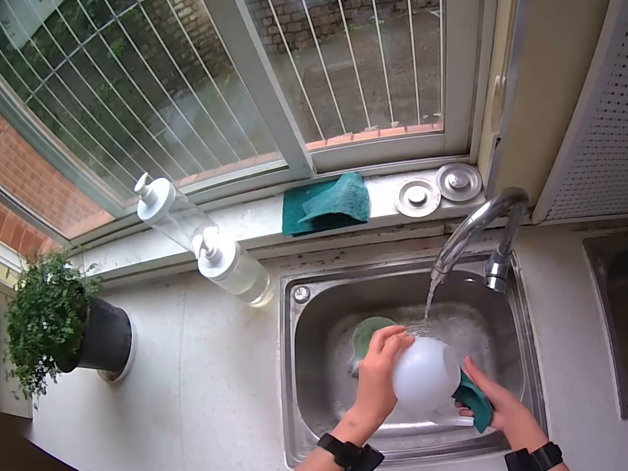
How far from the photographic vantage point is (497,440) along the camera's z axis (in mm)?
456

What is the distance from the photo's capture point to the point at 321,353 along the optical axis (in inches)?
32.20

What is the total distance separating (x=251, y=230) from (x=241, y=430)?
1.343ft

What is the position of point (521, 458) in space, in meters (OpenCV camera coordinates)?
(0.247, 0.283, 0.294)

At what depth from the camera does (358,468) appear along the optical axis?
38.5 centimetres

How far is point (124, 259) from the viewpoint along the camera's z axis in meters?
0.801

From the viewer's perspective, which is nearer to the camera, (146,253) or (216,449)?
(216,449)

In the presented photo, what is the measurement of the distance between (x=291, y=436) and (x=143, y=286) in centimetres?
58.7

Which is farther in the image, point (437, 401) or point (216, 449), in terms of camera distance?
point (216, 449)

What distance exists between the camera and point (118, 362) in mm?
738

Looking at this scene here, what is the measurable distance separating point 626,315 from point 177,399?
3.806 ft

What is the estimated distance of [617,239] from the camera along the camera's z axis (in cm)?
55.9

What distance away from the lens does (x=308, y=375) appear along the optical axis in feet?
2.598

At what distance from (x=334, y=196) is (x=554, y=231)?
456mm

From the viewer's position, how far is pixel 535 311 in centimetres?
52.3

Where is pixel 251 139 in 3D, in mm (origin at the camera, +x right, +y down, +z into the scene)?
(-174, -252, 859)

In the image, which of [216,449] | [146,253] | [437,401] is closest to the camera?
[437,401]

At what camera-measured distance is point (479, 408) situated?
15.62 inches

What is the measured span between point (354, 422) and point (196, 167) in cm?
76.7

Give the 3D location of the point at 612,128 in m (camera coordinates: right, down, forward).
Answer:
(0.394, -0.171, 0.313)

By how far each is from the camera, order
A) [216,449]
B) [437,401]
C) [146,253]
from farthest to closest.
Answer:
[146,253], [216,449], [437,401]

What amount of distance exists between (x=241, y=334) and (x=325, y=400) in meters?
0.254
